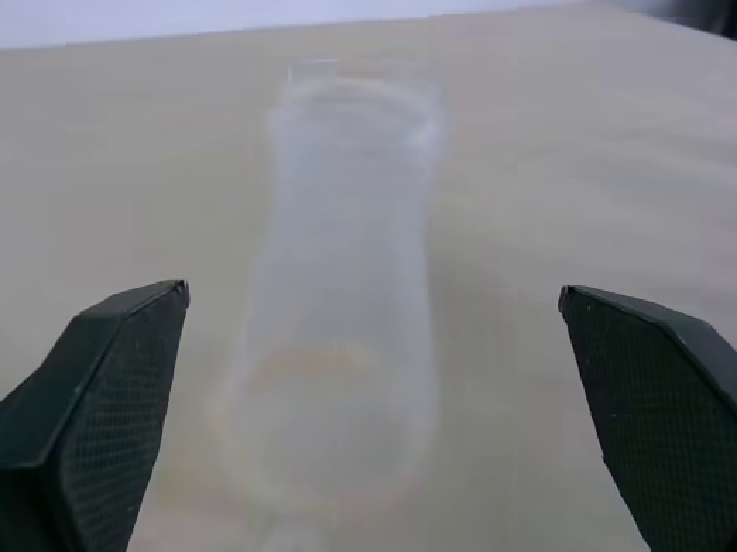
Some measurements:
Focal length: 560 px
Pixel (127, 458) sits 71 millimetres from the camera.
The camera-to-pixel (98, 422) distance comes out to 63 millimetres.
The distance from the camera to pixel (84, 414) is 60 millimetres.
